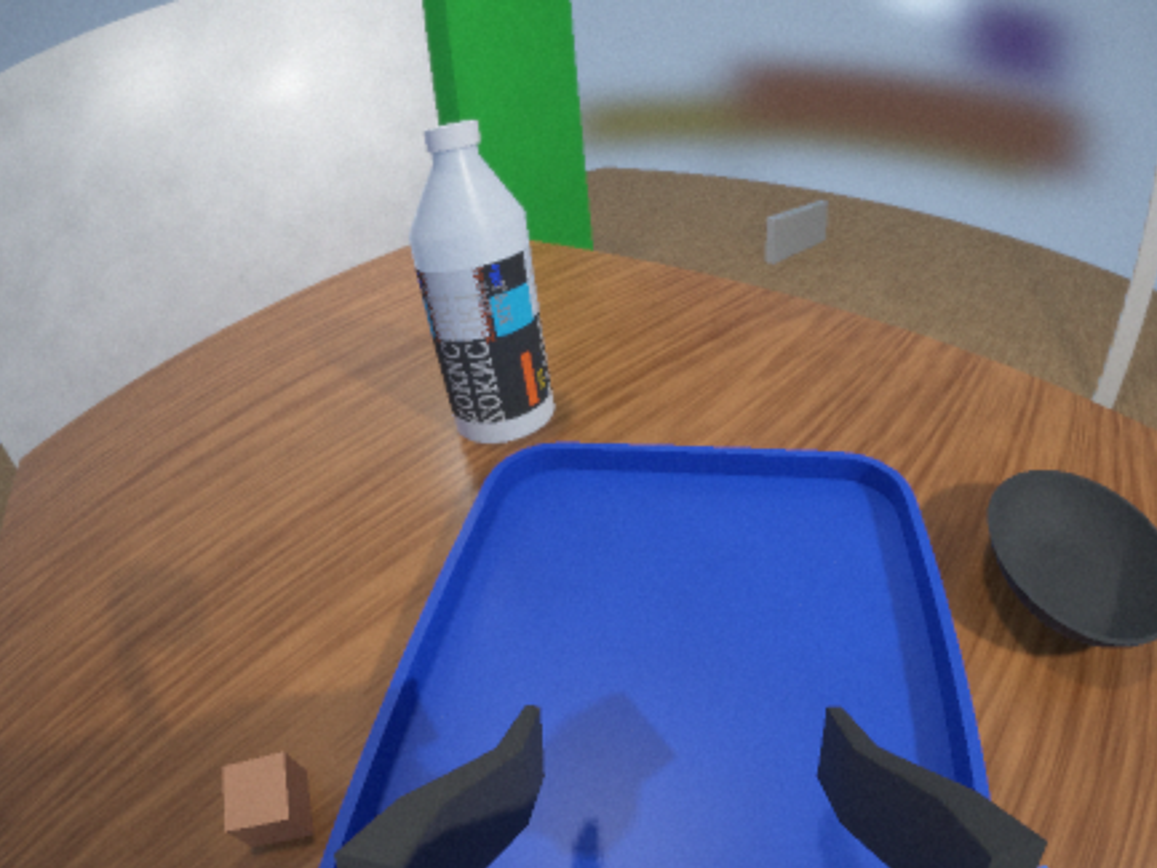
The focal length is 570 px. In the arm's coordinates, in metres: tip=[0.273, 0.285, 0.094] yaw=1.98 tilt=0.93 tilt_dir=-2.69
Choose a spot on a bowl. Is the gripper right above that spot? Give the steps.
Bowl: at (1083, 559)
Where the gripper would land if it went straight down: (683, 805)
Offset right in the picture ≈ 0.217 m
Offset up in the picture ≈ 0.098 m
Picture right, in the arm's axes = (cos(yaw), sin(yaw)) = (cos(1.98), sin(1.98)) = (-0.398, 0.917)
Picture up, in the arm's axes = (-sin(yaw), cos(yaw)) = (-0.917, -0.398)
Move = offset right × picture right + offset up × picture up = 0.217 × (-0.398, 0.917) + 0.098 × (-0.917, -0.398) = (-0.176, 0.160) m
Goal = tip + move = (0.273, 0.285) + (-0.176, 0.160) = (0.097, 0.445) m
Length of the move = √((-0.176)² + 0.160²) = 0.238 m
Lined up (within 0.02 m)? 0.238 ≥ 0.02, so no
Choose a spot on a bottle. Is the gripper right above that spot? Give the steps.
Bottle: at (479, 292)
Where the gripper would land if it went straight down: (683, 805)
Offset right in the picture ≈ -0.102 m
Offset up in the picture ≈ 0.222 m
Picture right, in the arm's axes = (cos(yaw), sin(yaw)) = (cos(1.98), sin(1.98)) = (-0.398, 0.917)
Picture up, in the arm's axes = (-sin(yaw), cos(yaw)) = (-0.917, -0.398)
Move = offset right × picture right + offset up × picture up = -0.102 × (-0.398, 0.917) + 0.222 × (-0.917, -0.398) = (-0.163, -0.182) m
Goal = tip + move = (0.273, 0.285) + (-0.163, -0.182) = (0.110, 0.103) m
Length of the move = √((-0.163)² + (-0.182)²) = 0.244 m
Lined up (within 0.02 m)? 0.244 ≥ 0.02, so no
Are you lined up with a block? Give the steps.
Block: at (268, 799)
Where the gripper would land if it went straight down: (683, 805)
Offset right in the picture ≈ -0.151 m
Offset up in the picture ≈ -0.022 m
Picture right, in the arm's axes = (cos(yaw), sin(yaw)) = (cos(1.98), sin(1.98)) = (-0.398, 0.917)
Picture up, in the arm's axes = (-sin(yaw), cos(yaw)) = (-0.917, -0.398)
Move = offset right × picture right + offset up × picture up = -0.151 × (-0.398, 0.917) + (-0.022) × (-0.917, -0.398) = (0.080, -0.130) m
Goal = tip + move = (0.273, 0.285) + (0.080, -0.130) = (0.353, 0.155) m
Length of the move = √(0.080² + (-0.130)²) = 0.153 m
Lined up (within 0.02 m)? 0.153 ≥ 0.02, so no
